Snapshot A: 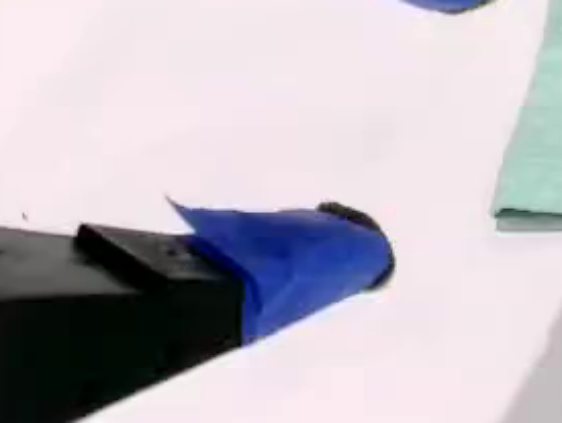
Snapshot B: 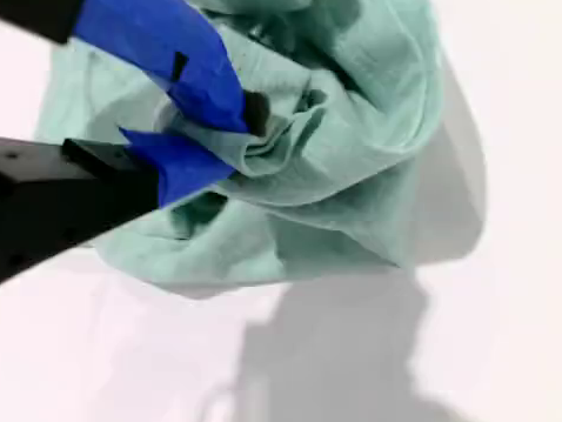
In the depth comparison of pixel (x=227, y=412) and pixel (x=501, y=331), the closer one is pixel (x=501, y=331).
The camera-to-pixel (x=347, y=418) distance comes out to 15.7 centimeters.
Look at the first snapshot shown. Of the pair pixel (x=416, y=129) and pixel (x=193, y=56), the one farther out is pixel (x=193, y=56).
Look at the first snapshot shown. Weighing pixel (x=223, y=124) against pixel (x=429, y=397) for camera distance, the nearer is pixel (x=429, y=397).
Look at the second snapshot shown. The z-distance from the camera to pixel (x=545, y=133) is 12.8 centimeters.
